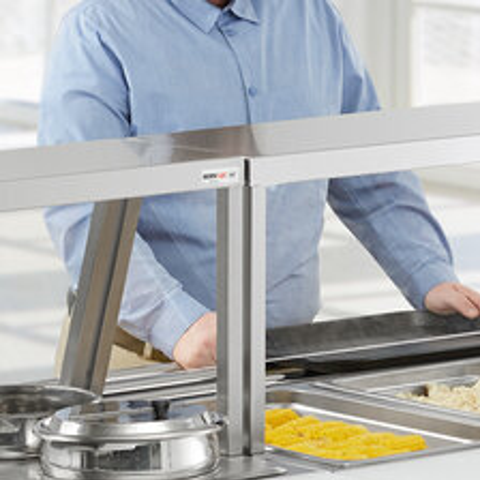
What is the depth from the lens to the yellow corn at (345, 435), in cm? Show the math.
Edges: (264, 418), (425, 450)
Actual span parallel to the image plane: about 18.9 cm
Span in pixels = sqrt((425 - 264)^2 + (450 - 418)^2) = 164 px
Focal length: about 4300 px
Depth = focal length * actual span / span in pixels = 4300 * 18.9 / 164 = 495.5 cm
